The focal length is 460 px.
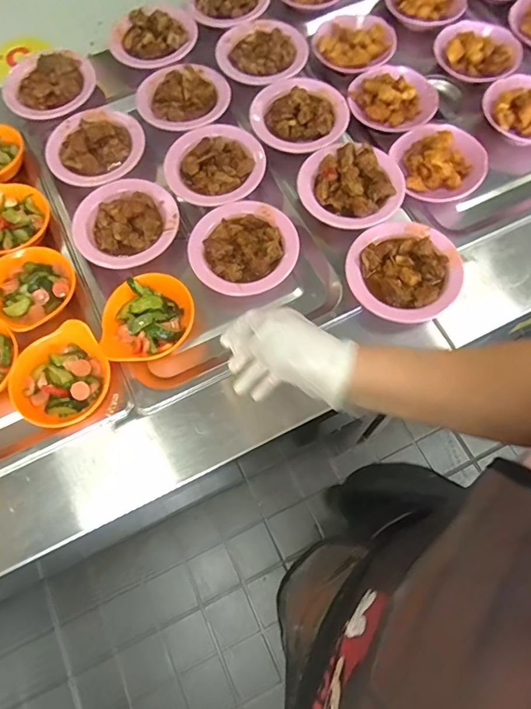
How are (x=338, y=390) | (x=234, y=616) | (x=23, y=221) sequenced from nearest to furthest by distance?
(x=338, y=390), (x=23, y=221), (x=234, y=616)

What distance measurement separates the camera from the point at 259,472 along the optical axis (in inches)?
50.15

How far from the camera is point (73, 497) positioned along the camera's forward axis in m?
1.301

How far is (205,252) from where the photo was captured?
620mm

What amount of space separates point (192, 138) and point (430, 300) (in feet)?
1.346

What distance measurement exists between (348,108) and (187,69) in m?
0.253

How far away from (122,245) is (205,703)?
1071mm

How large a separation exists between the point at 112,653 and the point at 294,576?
1.014m

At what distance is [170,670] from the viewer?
111.2 cm

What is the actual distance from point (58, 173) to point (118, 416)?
14.81 inches

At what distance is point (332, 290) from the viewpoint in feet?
2.011

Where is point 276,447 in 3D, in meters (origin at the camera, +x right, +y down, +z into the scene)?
(0.030, 0.256, 1.284)

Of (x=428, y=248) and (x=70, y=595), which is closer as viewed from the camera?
(x=428, y=248)

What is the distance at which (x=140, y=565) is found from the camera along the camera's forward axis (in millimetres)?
1210

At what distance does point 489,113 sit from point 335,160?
0.240 meters

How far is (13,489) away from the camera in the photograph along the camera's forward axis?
125.5 centimetres

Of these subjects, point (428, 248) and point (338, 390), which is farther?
point (428, 248)

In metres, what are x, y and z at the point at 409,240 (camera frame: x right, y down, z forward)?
(0.185, -0.146, 0.598)

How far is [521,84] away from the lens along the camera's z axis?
2.201ft

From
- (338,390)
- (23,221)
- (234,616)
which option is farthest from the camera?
(234,616)

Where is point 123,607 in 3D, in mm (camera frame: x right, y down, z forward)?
(-362, 647, 1187)

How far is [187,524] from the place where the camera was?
1.244 metres
